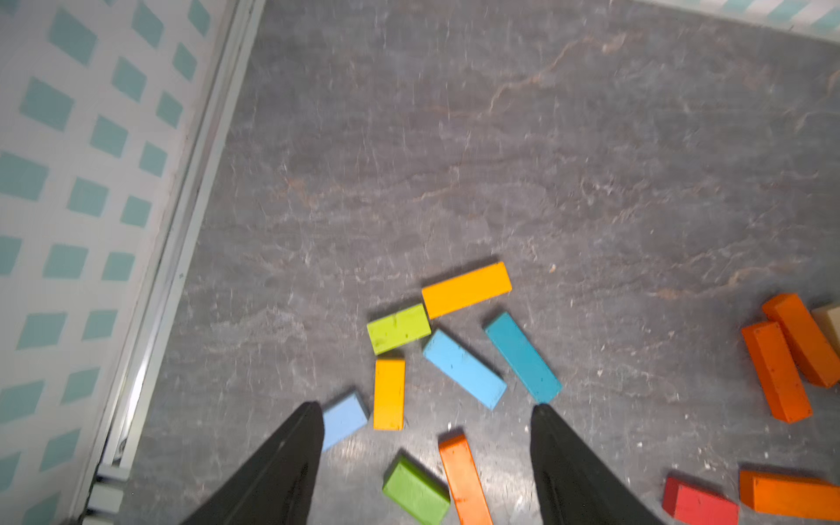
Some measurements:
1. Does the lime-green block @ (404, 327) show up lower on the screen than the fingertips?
no
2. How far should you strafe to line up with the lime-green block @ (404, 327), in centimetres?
2.0 cm to the left
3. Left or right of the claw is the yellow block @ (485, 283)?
right
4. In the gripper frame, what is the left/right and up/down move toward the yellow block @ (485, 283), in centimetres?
6.4 cm to the right; 7.2 cm down
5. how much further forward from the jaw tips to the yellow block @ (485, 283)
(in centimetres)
19.4 cm
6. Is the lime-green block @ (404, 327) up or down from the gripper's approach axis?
down
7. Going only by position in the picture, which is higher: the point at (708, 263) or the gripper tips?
the point at (708, 263)
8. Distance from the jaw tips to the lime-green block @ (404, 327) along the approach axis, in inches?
6.7 in
